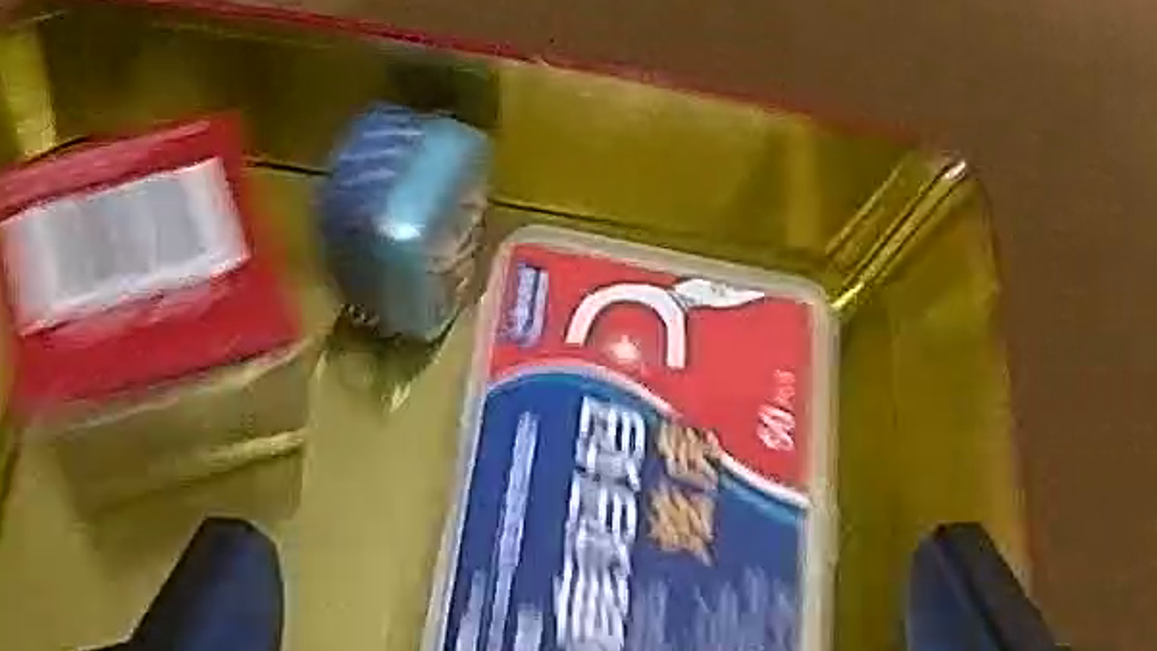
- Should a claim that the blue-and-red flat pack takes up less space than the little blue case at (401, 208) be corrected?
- yes
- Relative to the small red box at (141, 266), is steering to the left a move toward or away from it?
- toward
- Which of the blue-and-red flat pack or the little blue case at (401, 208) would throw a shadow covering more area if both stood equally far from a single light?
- the blue-and-red flat pack
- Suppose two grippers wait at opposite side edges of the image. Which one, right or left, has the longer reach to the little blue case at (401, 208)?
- right
